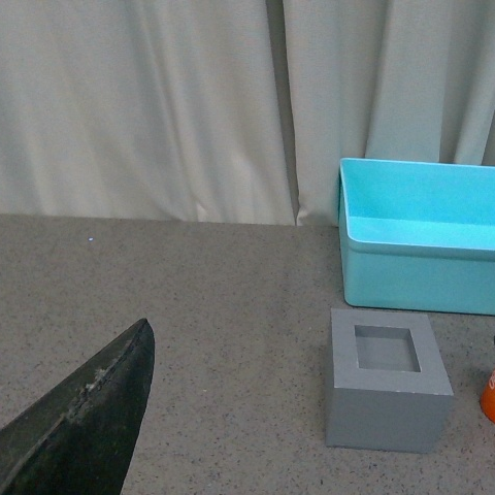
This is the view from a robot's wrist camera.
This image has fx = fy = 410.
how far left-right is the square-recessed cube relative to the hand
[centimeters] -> 7.2 cm to the right, more or less.
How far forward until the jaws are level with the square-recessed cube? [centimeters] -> About 13.9 cm.
